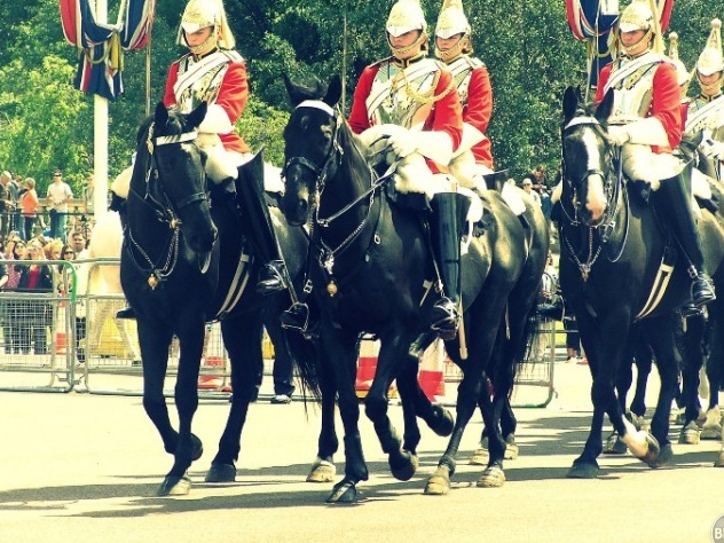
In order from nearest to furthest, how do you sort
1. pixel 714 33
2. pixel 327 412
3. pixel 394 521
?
pixel 394 521
pixel 327 412
pixel 714 33

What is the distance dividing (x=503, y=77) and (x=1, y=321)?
80.1 ft

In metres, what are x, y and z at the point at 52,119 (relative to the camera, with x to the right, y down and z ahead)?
(-9.76, -4.78, 60.47)

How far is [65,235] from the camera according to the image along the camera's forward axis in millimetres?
33981

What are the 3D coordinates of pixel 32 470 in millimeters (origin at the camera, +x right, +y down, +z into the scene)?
(-2311, 1395, 13487)

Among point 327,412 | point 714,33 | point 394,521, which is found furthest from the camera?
point 714,33

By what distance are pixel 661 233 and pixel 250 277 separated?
3047 millimetres

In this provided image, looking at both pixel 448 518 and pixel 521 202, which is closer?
pixel 448 518

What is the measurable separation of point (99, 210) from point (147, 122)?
18102 mm

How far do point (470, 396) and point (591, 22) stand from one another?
1651 cm

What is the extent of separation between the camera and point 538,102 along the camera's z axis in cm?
4343

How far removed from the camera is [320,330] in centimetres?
1203

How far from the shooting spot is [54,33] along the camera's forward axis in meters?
62.3

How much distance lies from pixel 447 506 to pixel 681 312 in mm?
3807

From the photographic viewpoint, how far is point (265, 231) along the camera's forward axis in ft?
43.2

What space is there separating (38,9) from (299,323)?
54.0 m

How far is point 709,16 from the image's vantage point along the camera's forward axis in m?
49.2

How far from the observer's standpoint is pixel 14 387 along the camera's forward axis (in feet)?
67.8

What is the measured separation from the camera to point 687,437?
1580cm

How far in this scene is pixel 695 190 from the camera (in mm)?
14567

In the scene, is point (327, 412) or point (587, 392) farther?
point (587, 392)

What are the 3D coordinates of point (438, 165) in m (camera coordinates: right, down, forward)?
(0.50, -0.70, 12.72)

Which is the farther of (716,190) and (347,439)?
(716,190)
